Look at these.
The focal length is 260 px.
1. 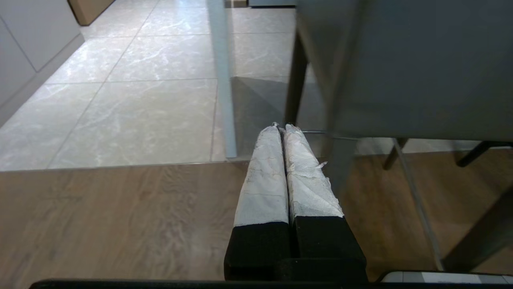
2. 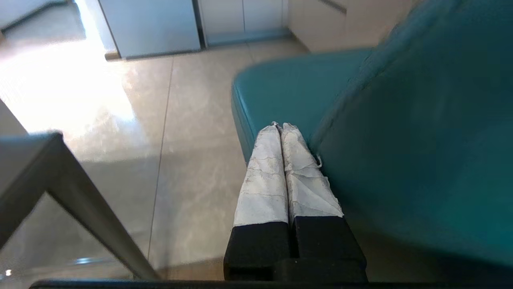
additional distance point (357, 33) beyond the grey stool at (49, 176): 0.780 metres
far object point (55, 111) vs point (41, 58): point (41, 58)
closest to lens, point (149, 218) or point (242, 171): point (149, 218)
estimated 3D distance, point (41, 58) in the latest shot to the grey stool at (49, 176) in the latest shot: 2.440 metres
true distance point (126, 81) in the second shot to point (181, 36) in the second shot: 0.571 metres
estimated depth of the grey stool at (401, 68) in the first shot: 0.249 metres
